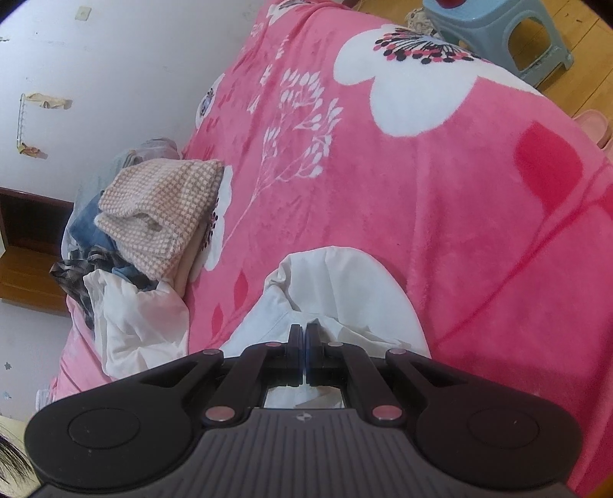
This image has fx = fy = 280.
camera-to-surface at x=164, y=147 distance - 842 millimetres
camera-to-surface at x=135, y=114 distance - 1359 millimetres
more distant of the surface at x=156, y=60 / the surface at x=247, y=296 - The surface at x=156, y=60
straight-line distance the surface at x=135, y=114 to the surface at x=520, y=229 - 1909 millimetres
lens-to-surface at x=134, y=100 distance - 1285 millimetres
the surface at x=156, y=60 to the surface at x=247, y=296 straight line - 1601 millimetres
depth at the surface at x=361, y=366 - 80 millimetres
